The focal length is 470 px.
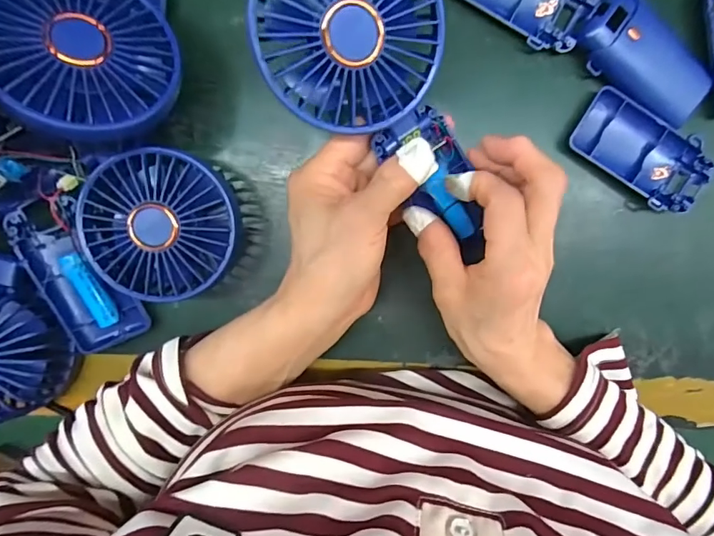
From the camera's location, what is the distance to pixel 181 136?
0.310m

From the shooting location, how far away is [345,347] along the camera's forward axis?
0.319 metres

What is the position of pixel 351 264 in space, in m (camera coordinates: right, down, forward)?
(-0.001, -0.002, 0.233)

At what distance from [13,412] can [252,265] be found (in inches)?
6.48

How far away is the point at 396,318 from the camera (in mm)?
318

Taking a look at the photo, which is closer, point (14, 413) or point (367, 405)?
point (367, 405)

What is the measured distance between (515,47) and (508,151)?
101 millimetres

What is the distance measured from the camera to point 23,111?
0.232 meters

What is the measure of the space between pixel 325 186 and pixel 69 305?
190 millimetres

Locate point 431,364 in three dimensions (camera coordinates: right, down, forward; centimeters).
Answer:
(5.4, 6.7, 31.8)

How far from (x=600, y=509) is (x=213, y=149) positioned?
299mm

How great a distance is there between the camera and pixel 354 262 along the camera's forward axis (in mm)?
233

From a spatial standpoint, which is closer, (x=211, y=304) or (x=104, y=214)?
(x=104, y=214)

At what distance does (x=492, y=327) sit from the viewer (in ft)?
0.783

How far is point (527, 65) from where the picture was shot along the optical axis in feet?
0.954

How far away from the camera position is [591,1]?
274mm

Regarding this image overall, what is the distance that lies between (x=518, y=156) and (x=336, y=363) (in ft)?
0.575

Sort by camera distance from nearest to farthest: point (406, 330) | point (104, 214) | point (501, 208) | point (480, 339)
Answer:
point (501, 208) → point (480, 339) → point (104, 214) → point (406, 330)

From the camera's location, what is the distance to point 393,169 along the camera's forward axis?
0.789ft

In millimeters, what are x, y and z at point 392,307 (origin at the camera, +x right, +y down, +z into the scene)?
(27, 28, 319)

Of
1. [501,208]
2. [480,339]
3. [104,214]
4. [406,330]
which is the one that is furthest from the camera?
[406,330]

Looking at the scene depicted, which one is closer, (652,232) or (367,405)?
(367,405)

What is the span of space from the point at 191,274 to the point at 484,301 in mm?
166
